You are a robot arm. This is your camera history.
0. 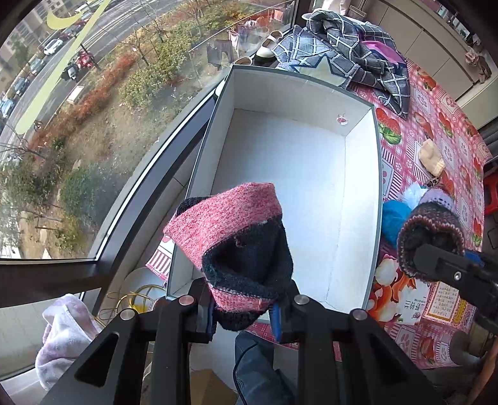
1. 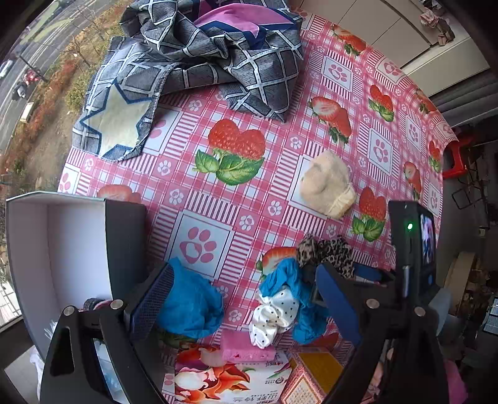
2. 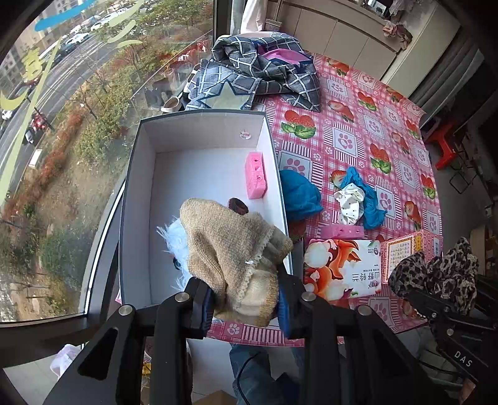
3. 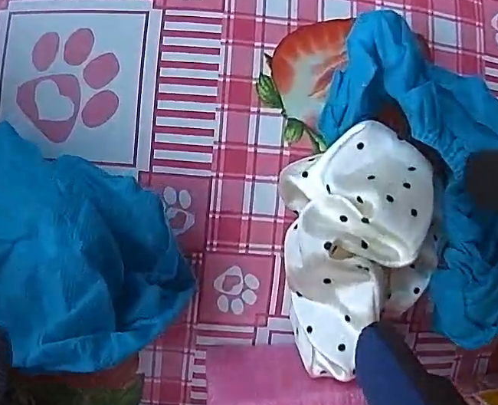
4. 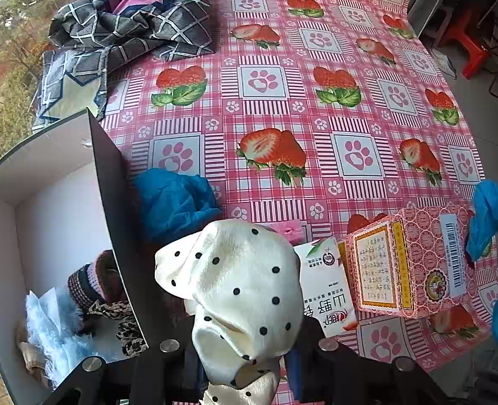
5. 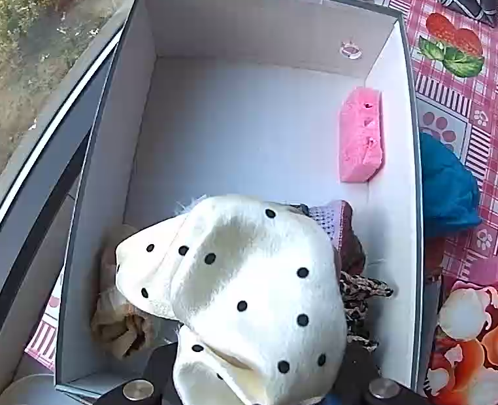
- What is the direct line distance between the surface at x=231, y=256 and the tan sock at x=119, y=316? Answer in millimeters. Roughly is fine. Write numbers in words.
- one hundred seventy-three millimetres
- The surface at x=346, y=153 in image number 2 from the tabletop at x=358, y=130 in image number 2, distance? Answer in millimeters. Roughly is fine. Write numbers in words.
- one hundred twelve millimetres
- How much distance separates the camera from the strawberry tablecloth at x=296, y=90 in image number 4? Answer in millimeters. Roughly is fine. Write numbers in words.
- three hundred sixty-two millimetres
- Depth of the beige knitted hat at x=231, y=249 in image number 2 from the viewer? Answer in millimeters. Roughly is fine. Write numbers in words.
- eighty-six millimetres
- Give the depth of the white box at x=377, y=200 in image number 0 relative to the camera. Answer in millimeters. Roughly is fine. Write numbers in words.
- one hundred eighty-nine millimetres
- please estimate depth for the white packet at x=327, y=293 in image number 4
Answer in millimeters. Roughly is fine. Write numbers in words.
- two hundred sixteen millimetres
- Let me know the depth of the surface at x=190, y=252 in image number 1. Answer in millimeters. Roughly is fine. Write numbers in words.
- two hundred twenty-eight millimetres
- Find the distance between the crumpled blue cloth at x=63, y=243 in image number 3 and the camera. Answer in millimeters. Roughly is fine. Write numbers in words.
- one hundred thirty-four millimetres
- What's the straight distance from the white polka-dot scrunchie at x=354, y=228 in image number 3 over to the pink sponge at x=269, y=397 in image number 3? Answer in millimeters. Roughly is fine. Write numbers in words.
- sixty-three millimetres
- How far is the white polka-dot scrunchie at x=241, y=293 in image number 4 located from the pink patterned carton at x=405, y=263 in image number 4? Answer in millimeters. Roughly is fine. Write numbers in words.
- one hundred thirty-five millimetres
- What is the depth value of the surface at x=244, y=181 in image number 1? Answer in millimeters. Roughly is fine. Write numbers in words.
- two hundred thirty-seven millimetres
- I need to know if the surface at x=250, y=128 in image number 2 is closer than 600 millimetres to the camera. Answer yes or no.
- yes
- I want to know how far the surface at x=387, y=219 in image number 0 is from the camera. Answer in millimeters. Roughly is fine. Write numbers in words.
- two hundred twenty-six millimetres
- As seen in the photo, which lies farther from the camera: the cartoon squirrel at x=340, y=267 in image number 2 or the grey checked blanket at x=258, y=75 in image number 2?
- the grey checked blanket
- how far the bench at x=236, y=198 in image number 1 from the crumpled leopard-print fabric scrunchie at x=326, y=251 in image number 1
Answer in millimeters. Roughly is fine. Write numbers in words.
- one hundred thirty-five millimetres
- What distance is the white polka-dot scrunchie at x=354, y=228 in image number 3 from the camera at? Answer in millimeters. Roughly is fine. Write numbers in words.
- one hundred thirty-six millimetres
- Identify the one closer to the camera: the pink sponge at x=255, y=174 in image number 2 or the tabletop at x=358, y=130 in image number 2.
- the pink sponge
